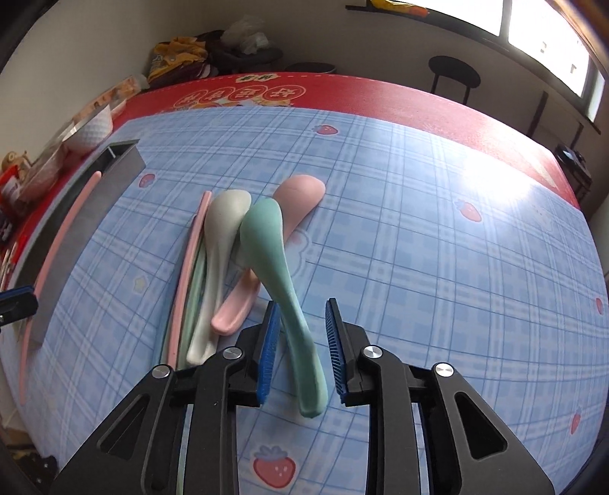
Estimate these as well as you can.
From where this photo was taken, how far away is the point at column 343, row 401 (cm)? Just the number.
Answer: 7
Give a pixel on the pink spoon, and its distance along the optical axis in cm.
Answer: column 301, row 194, 17 cm
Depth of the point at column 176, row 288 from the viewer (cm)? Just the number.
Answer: 16
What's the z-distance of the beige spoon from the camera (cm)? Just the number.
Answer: 16
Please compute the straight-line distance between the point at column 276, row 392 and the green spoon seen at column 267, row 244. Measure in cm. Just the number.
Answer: 9
